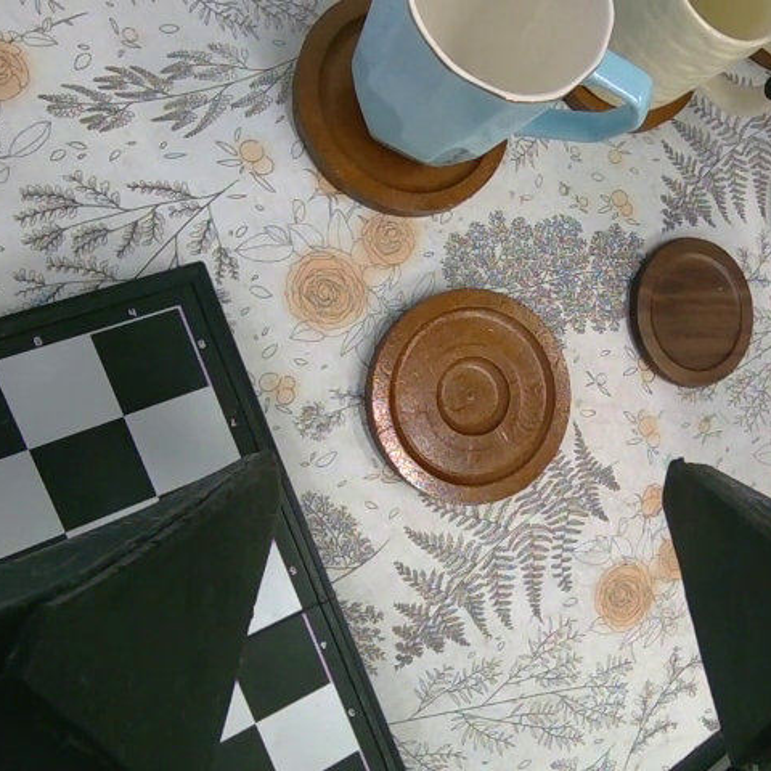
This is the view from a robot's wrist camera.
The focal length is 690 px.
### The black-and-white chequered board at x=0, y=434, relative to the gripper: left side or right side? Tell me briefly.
From what I can see, left.

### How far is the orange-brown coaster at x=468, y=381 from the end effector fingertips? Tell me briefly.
My estimate: 0.207 metres.

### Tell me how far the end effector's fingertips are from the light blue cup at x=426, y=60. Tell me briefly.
Around 0.159 metres to the light blue cup.

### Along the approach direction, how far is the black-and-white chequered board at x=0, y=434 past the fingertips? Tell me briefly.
0.075 metres.

